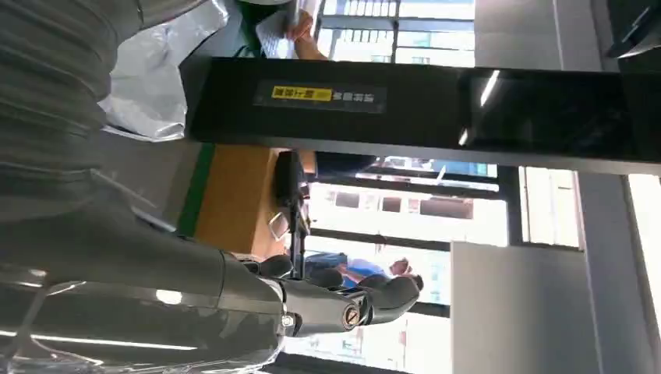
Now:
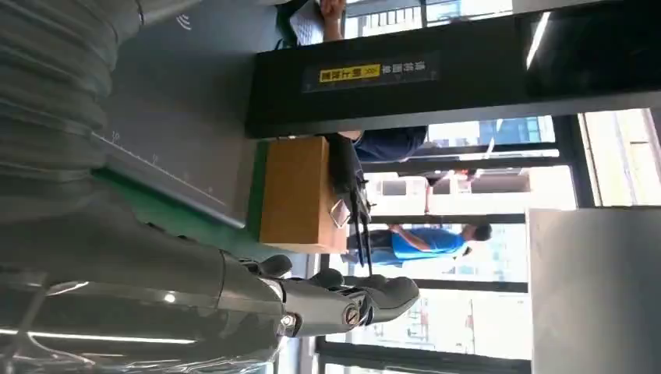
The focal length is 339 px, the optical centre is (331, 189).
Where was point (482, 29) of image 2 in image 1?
[430, 74]
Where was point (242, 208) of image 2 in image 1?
[176, 211]
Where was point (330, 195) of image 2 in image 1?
[270, 207]
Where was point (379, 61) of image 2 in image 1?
[331, 86]
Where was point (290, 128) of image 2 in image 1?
[236, 137]
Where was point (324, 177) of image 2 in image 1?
[267, 188]
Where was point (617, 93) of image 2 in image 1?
[533, 152]
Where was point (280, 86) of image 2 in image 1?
[232, 95]
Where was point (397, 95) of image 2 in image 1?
[344, 122]
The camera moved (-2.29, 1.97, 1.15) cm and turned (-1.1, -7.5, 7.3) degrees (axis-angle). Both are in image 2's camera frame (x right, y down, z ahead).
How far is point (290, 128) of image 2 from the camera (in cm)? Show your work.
In image 1: (236, 137)
Lens distortion: small
Corrected for the turn = (236, 137) rotated by (1.1, 7.5, -7.3) degrees = (276, 141)
Disparity in x = 276 - 290 = -14 px
Pixels from centre = 276 - 331 = -55 px
Depth = (focal length * move right - pixels from centre * move ahead) / disparity = (339 * (-2.29) - (-55) * 1.15) / (-14) = (-776.31 - (-63.25)) / (-14) = -713.06 / (-14) = 50.9 cm
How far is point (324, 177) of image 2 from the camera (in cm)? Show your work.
In image 1: (267, 188)
Lens distortion: small
Corrected for the turn = (267, 188) rotated by (1.1, 7.5, -7.3) degrees = (312, 187)
Disparity in x = 312 - 324 = -12 px
Pixels from centre = 312 - 331 = -19 px
Depth = (focal length * move right - pixels from centre * move ahead) / disparity = (339 * (-2.29) - (-19) * 1.15) / (-12) = (-776.31 - (-21.85)) / (-12) = -754.46 / (-12) = 62.9 cm
